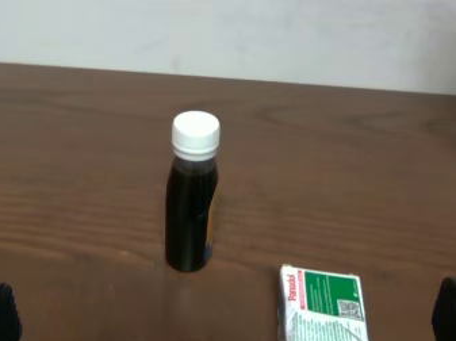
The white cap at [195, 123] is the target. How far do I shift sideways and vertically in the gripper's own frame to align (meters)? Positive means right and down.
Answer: (-0.012, 0.035)
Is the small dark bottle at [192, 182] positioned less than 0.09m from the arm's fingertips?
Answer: No.
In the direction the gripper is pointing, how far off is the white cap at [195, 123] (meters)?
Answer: 0.180
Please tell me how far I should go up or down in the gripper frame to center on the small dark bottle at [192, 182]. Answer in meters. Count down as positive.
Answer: 0.071
